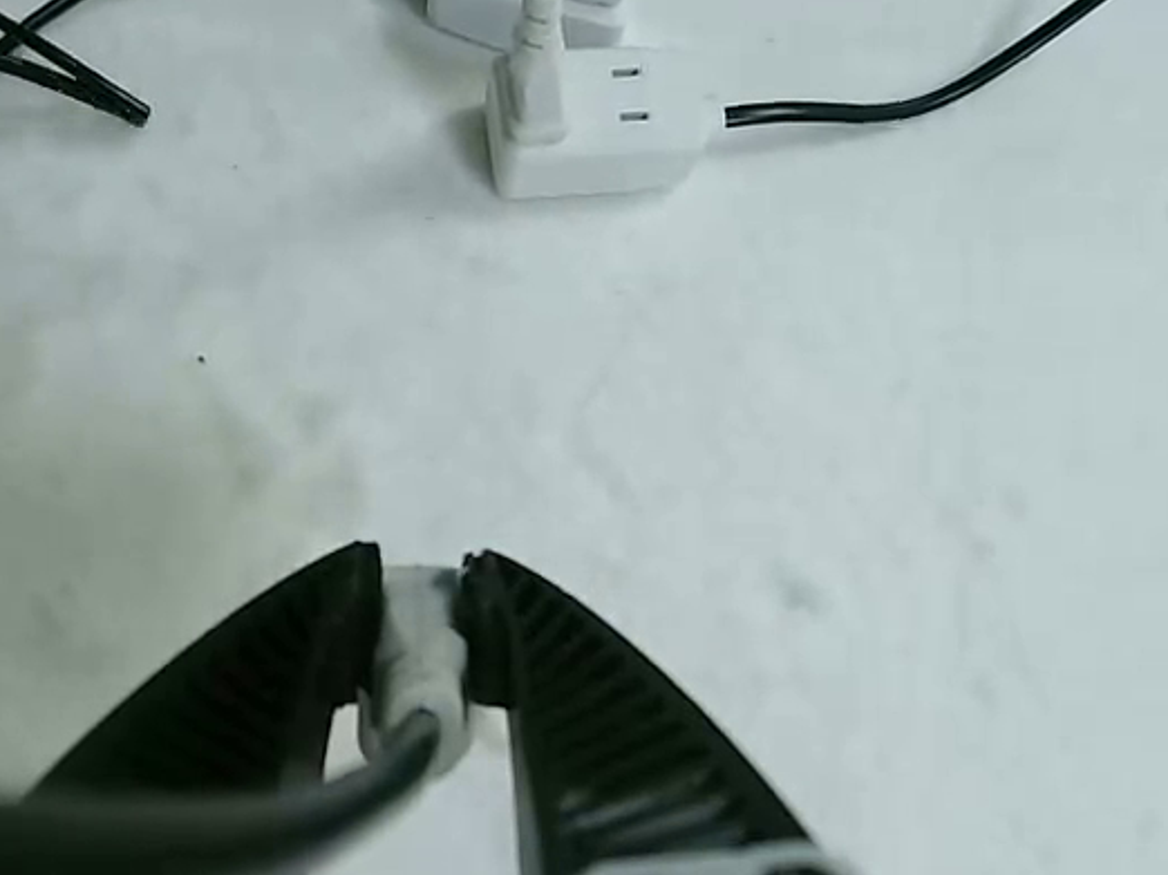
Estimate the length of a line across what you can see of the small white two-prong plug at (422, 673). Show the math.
Physical span ~ 1.1 cm
Opposite edges: (374, 673), (466, 673)
Apparent span = 466 - 374 = 92 px
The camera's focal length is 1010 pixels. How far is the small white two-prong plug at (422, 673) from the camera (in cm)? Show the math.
Depth = focal length * physical span / apparent span = 1010 * 1.1 / 92 = 12.1 cm
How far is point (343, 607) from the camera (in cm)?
11.9
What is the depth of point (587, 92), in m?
0.232
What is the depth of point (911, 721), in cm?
21.5
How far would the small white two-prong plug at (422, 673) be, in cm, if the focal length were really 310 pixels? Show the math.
Depth = focal length * physical span / apparent span = 310 * 1.1 / 92 = 3.7 cm
